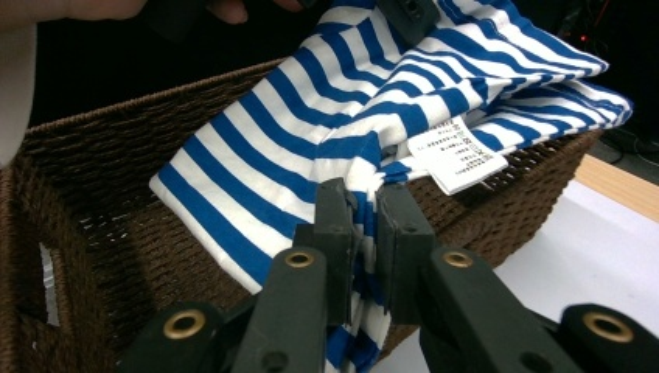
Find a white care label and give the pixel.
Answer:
(456, 159)

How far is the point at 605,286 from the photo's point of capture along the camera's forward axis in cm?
28.7

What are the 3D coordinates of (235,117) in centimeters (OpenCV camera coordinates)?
(-5.0, -3.6, 18.0)

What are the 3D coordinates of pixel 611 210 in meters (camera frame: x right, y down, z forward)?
(0.297, 0.026, 0.352)

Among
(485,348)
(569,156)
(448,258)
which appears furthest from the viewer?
(569,156)

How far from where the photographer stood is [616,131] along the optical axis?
1608mm

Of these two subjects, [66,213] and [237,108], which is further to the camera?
[66,213]

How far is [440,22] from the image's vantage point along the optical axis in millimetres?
190

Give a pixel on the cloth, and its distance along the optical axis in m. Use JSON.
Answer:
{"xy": [311, 132], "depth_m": 0.176}

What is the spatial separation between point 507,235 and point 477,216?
95 millimetres

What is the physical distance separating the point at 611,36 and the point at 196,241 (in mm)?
1915

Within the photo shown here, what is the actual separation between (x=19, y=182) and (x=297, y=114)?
20.1 cm

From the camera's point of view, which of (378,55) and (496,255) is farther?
(496,255)

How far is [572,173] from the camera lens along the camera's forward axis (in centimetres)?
28.1

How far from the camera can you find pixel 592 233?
32.9 cm

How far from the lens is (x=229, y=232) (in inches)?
6.03

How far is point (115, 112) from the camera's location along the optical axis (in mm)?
288

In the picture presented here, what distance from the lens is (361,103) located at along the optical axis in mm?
179

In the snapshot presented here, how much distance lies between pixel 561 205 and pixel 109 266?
454 mm
